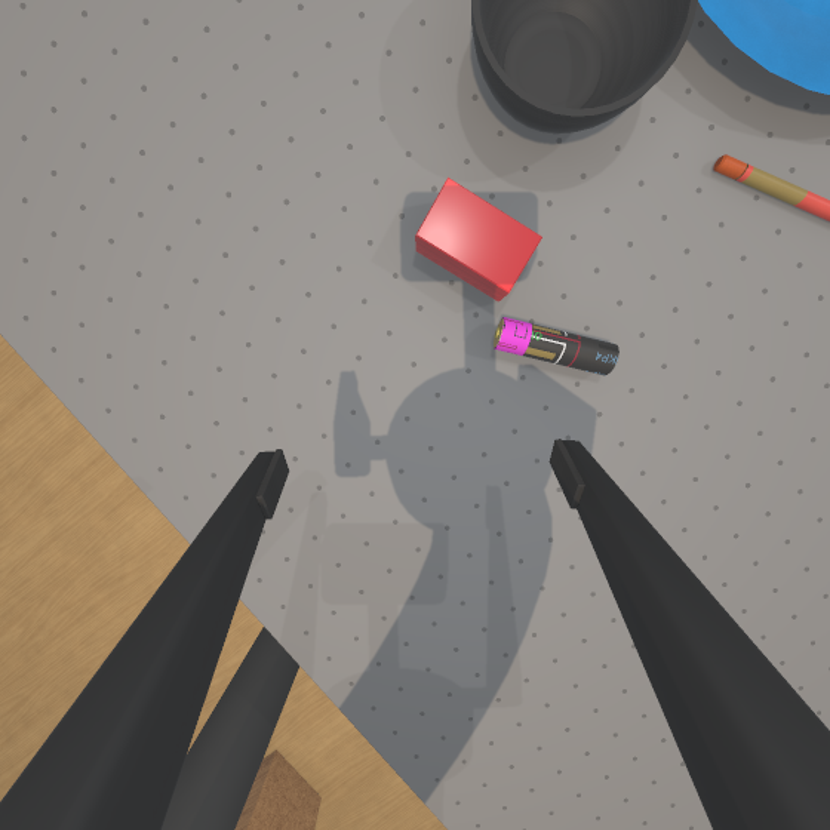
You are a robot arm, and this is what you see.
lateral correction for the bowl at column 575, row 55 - right
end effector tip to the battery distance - 11.7 cm
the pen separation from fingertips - 24.7 cm
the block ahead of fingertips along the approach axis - 10.9 cm
